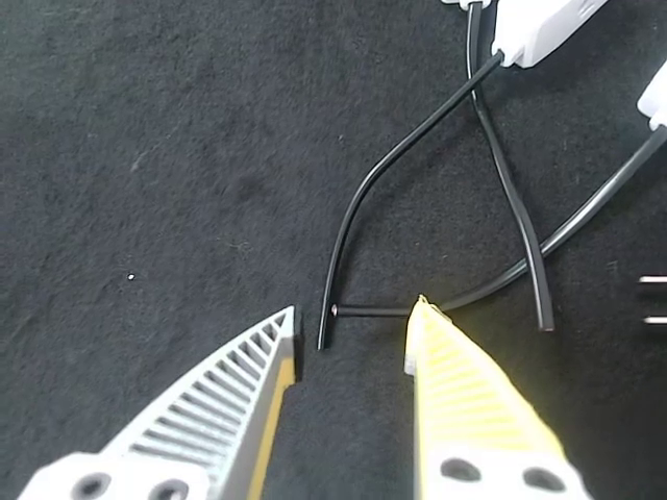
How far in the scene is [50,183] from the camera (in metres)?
0.217

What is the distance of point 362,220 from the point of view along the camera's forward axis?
18.2 cm

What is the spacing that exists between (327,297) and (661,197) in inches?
4.73

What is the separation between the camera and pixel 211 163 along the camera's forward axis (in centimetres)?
20.2

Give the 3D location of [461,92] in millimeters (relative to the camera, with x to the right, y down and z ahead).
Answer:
(52, -56, 177)

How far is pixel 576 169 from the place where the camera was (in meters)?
0.170

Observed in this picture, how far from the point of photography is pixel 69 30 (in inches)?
9.38

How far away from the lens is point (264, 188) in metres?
0.194

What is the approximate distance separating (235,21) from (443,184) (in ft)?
0.405

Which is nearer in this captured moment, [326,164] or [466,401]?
[466,401]

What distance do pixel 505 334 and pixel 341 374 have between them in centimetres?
5.8

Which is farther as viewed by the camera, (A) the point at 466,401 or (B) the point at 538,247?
(B) the point at 538,247

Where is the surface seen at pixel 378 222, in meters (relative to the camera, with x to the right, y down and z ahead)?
(0.022, -0.008, 0.180)

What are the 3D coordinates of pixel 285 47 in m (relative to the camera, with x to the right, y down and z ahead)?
(-0.016, -0.086, 0.209)

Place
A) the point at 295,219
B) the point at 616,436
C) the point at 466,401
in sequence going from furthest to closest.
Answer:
the point at 295,219 > the point at 616,436 > the point at 466,401

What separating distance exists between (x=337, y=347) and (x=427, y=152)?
8.2 centimetres

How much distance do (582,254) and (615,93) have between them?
0.207ft

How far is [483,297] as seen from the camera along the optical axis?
16.6cm

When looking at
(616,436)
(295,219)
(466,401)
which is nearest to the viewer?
(466,401)

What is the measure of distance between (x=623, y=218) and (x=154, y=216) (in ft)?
0.586

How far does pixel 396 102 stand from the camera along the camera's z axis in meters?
0.191

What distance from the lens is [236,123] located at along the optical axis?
0.671ft

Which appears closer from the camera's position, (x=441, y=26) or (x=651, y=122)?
(x=651, y=122)
